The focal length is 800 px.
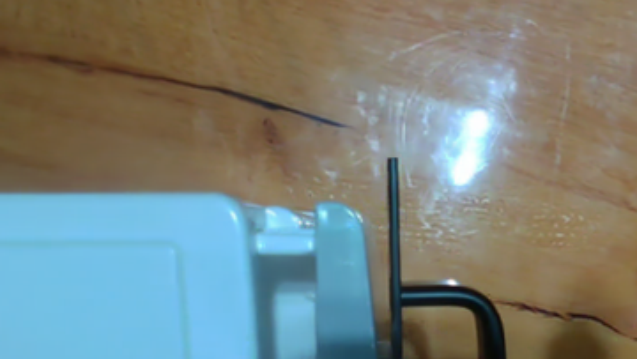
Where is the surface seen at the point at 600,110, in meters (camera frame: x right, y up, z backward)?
(0.130, 0.032, -0.365)

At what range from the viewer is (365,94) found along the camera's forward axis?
0.376 meters

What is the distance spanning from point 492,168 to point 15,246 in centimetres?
24.0

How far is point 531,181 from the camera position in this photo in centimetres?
36.6

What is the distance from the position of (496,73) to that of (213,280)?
0.235m

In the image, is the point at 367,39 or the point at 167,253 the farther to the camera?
the point at 367,39

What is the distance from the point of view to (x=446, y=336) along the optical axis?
1.192 feet

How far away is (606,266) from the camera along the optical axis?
360 mm

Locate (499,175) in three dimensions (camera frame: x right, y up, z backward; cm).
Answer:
(8.4, 0.2, -36.8)

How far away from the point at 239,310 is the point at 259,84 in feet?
0.724

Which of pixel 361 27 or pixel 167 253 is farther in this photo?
pixel 361 27

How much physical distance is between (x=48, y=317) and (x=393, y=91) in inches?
9.06

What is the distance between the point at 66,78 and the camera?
15.35 inches

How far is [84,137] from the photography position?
0.387 metres

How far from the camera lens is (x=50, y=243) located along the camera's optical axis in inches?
7.02

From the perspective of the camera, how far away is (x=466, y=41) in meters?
0.373

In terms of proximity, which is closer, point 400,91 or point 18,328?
point 18,328

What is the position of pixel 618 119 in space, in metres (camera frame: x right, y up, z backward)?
(0.138, 0.028, -0.364)

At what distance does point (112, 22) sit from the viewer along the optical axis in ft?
1.278

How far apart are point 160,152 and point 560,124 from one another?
0.615 feet
